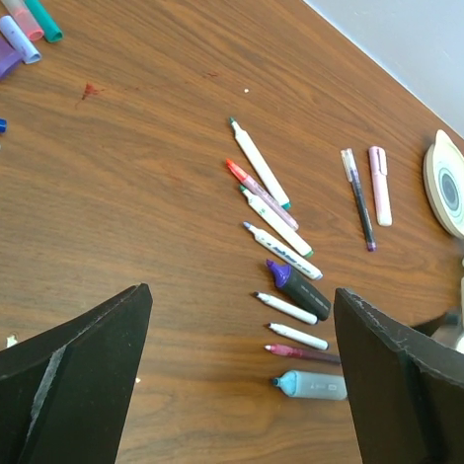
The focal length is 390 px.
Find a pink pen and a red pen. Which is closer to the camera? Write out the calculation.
Pink pen: at (377, 153), depth ≈ 55.9 cm
Red pen: at (278, 349), depth ≈ 36.3 cm
Compare the depths: 36.3 < 55.9
Answer: red pen
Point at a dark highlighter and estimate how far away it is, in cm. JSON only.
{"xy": [291, 283], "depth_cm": 38.1}
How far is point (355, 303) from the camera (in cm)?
12.0
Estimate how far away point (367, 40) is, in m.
0.621
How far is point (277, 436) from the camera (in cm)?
34.8
